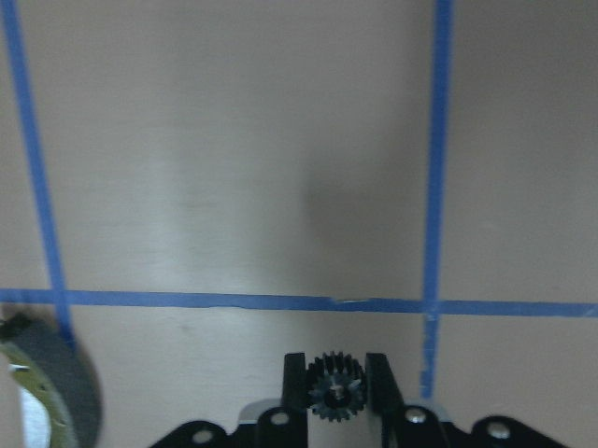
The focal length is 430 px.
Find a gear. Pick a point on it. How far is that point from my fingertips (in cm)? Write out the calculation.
Where the fingertips would meet: at (335, 380), depth ≈ 16.0 cm
Gear: at (334, 375), depth ≈ 14.1 cm
Forward = object depth − fingertip depth = 14.1 − 16.0 = -1.9 cm
Right of the fingertips ≈ -0.2 cm
Down from the fingertips ≈ -0.9 cm
Distance = √(forward² + right² + down²) = √((-1.9)² + (-0.2)² + (-0.9)²) = 2.1 cm
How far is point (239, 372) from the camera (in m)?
0.29
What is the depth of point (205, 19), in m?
0.24
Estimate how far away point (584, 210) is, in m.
0.26
